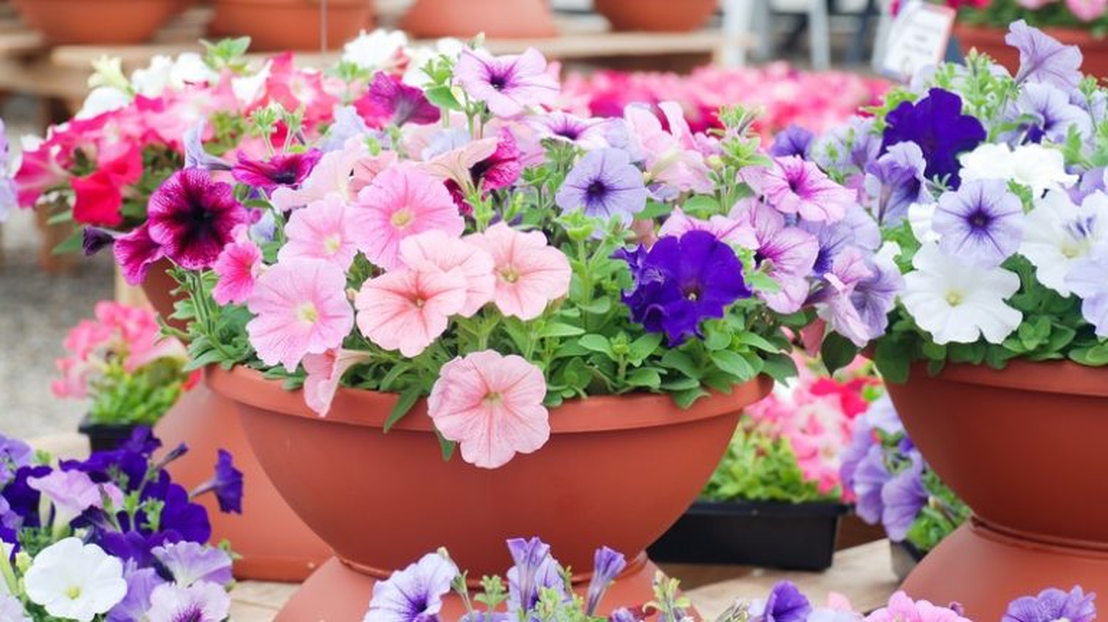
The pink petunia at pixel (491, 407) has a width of 0.07 metres.
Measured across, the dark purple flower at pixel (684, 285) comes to 0.07 metres.
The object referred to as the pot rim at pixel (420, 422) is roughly 0.33 metres long.
